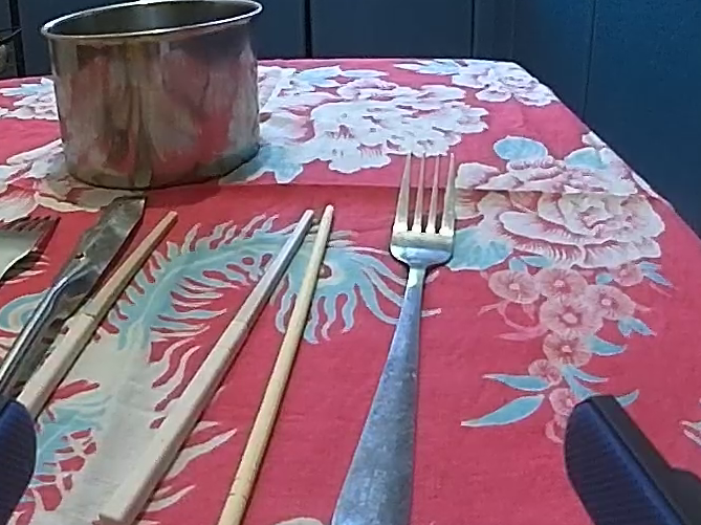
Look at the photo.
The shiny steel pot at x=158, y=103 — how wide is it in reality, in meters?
Looks like 0.104 m.
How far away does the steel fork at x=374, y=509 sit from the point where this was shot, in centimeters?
It's about 14.5 cm away.
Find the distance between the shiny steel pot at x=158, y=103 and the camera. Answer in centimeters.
29.9 cm, roughly.
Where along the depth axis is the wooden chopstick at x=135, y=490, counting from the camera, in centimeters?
14.8 cm, roughly.
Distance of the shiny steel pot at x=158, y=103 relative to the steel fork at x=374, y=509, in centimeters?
Roughly 21.7 cm in a straight line.
